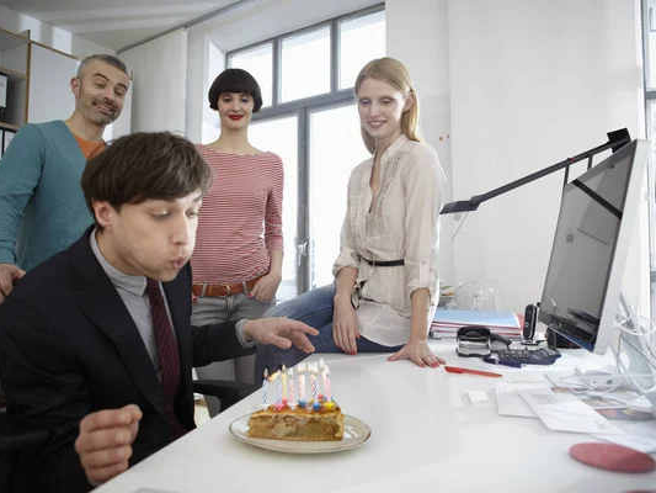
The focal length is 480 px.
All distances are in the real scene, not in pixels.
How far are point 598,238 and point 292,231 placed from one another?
3.00m

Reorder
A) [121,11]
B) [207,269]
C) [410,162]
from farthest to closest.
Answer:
[121,11]
[207,269]
[410,162]

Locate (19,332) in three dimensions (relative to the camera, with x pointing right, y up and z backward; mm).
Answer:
(-500, -138, -757)

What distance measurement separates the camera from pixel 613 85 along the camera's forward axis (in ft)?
7.62

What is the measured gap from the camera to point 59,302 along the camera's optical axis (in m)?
0.79

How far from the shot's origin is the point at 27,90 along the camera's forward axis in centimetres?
318

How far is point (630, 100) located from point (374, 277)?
181 centimetres

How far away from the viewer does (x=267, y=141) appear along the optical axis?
4.06 m

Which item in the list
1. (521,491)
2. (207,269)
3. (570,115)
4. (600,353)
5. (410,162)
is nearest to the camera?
(521,491)

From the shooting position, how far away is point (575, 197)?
115 centimetres

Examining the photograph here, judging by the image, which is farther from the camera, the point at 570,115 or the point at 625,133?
the point at 570,115

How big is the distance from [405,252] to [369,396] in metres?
0.51

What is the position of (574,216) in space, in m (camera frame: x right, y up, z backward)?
(0.58, 0.07, -1.13)

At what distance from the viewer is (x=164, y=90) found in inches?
161

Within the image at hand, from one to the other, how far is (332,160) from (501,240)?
61.9 inches

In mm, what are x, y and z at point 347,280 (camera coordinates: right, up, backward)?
(55, -95, -1335)

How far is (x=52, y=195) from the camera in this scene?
4.48 ft

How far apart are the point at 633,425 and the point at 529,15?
247 centimetres

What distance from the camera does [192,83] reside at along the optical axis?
4.10 meters

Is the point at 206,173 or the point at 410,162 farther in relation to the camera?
the point at 410,162

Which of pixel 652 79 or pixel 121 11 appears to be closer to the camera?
pixel 652 79

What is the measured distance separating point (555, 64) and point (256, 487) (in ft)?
8.58

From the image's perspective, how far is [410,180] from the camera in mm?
1266
